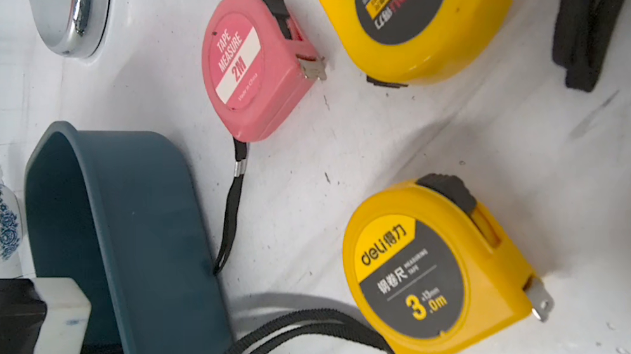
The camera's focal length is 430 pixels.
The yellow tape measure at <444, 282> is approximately 57 millimeters in width.
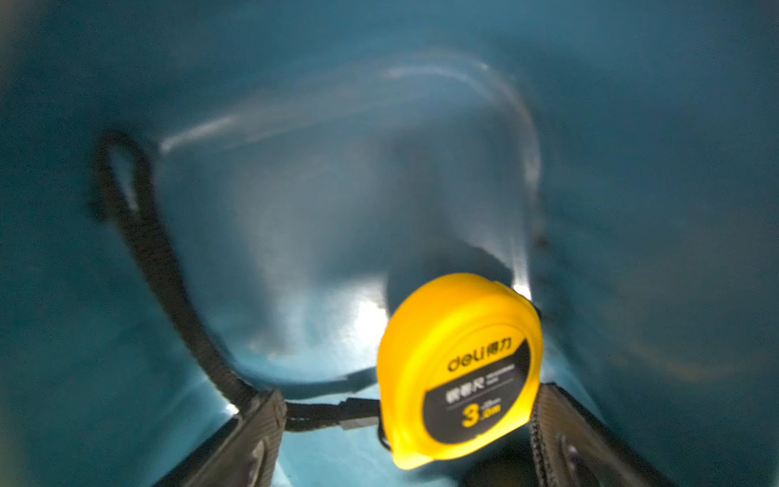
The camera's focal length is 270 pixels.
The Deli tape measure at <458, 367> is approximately 55 millimeters in width.
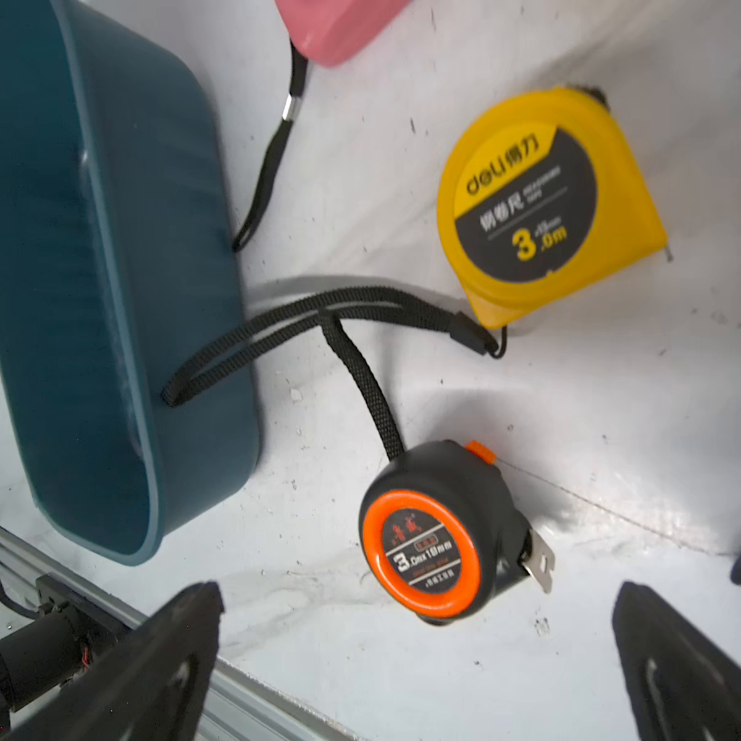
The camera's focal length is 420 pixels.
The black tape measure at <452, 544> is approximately 53 millimeters in width.
